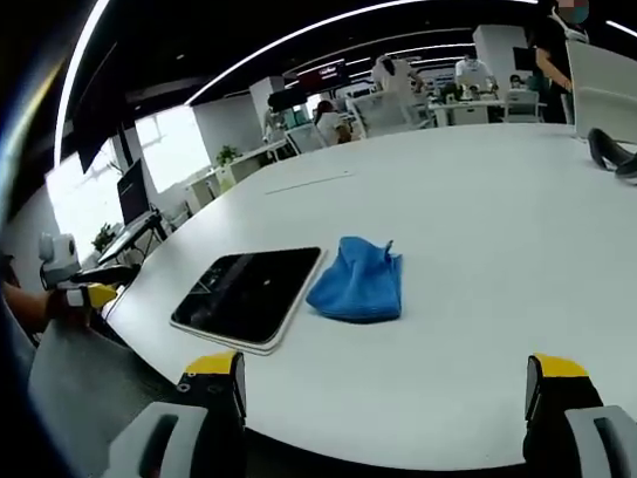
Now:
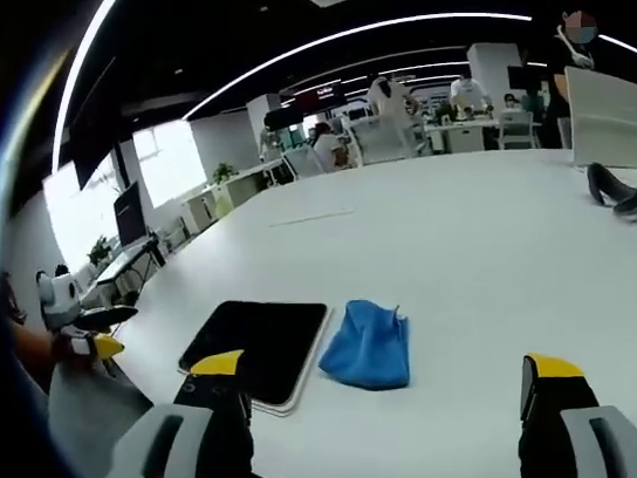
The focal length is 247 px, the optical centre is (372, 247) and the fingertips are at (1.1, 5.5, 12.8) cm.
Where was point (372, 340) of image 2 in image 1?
[363, 274]
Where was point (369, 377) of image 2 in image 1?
[357, 310]
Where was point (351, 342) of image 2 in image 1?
[341, 277]
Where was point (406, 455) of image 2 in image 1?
[395, 395]
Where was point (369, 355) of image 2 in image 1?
[358, 288]
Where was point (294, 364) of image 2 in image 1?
[282, 305]
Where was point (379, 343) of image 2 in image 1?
[370, 277]
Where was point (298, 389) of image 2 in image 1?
[283, 326]
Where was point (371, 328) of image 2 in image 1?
[362, 263]
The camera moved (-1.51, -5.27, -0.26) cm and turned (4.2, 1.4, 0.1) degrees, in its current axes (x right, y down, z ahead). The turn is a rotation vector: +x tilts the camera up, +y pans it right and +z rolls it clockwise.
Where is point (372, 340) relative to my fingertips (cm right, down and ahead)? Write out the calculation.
Same point in image 1: (363, 274)
Lens distortion: too large to triangulate
Depth by eye: about 24.2 cm
Right of the camera: about 0.1 cm
Down from the camera: about 9.6 cm
From the fingertips = (right, down, depth) - fingertips = (0.1, 9.6, 24.2) - (1.1, 5.5, 12.8) = (-1.0, 4.1, 11.4) cm
Would the fingertips close on that exact spot? no
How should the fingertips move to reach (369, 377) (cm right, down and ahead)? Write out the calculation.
Same point in image 1: (357, 310)
Lens distortion: too large to triangulate
Depth by eye: about 20.9 cm
Right of the camera: about -0.3 cm
Down from the camera: about 12.2 cm
From the fingertips = (right, down, depth) - fingertips = (-0.3, 12.2, 20.9) - (1.1, 5.5, 12.8) = (-1.4, 6.7, 8.1) cm
Would the fingertips close on that exact spot? no
